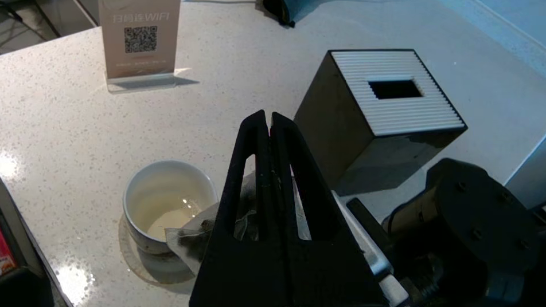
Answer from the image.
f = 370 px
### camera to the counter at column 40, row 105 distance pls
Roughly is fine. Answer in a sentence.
The counter at column 40, row 105 lies at roughly 47 centimeters from the camera.

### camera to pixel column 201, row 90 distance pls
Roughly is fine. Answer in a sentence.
Pixel column 201, row 90 lies at roughly 57 centimeters from the camera.

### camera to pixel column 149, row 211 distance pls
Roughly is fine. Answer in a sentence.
Pixel column 149, row 211 lies at roughly 40 centimeters from the camera.

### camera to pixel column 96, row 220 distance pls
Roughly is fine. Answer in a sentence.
Pixel column 96, row 220 lies at roughly 42 centimeters from the camera.

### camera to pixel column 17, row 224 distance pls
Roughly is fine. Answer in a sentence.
Pixel column 17, row 224 lies at roughly 34 centimeters from the camera.

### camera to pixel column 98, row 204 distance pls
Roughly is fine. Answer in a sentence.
Pixel column 98, row 204 lies at roughly 43 centimeters from the camera.

